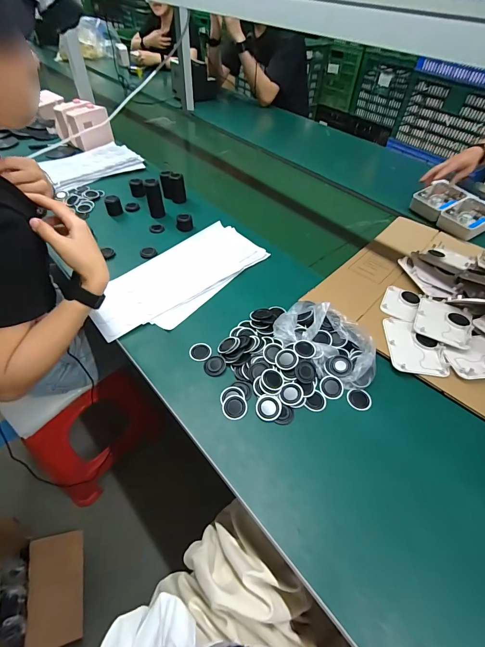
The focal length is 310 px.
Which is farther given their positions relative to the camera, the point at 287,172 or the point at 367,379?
the point at 287,172

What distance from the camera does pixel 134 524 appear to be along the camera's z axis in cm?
101.8

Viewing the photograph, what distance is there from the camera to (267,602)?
411mm

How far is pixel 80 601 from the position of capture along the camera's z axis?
2.784 feet

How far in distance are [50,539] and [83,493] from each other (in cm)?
18.6

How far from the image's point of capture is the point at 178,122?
1.52 meters

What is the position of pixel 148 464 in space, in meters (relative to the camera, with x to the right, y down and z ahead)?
(-0.332, 0.502, 1.116)

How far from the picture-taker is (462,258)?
0.76m

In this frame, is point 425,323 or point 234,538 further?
point 425,323

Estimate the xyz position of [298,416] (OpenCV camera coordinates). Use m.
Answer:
(0.089, 0.148, 0.502)

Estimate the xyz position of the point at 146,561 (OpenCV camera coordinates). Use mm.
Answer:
(-294, 724, 956)

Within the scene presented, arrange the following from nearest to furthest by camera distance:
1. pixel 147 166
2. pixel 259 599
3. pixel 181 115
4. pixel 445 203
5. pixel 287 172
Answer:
1. pixel 259 599
2. pixel 445 203
3. pixel 147 166
4. pixel 287 172
5. pixel 181 115

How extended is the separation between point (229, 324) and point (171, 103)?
4.827 feet

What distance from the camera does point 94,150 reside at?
1.11 meters

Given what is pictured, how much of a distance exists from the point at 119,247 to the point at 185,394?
0.46 metres

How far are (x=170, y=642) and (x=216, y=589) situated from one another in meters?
0.14

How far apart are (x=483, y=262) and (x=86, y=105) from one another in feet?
4.19

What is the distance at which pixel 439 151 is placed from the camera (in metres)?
2.15

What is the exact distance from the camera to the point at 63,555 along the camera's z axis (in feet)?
2.88

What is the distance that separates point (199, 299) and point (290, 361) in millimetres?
239

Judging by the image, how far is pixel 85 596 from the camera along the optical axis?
2.893 ft

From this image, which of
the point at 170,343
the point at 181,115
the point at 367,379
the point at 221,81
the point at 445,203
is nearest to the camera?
the point at 367,379

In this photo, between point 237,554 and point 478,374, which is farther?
point 478,374
